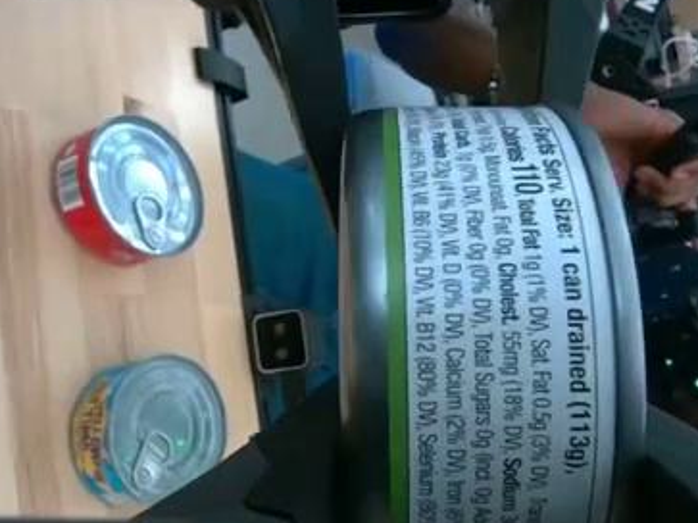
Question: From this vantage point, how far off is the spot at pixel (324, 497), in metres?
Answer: roughly 0.068 metres

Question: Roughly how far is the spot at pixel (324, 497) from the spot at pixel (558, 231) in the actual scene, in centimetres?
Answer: roughly 4.1 centimetres

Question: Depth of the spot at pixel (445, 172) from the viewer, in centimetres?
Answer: roughly 7.9 centimetres

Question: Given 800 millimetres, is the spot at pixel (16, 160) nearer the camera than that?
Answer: yes

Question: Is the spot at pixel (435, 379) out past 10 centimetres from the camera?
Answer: no

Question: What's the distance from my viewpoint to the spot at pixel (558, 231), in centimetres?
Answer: roughly 7.4 centimetres

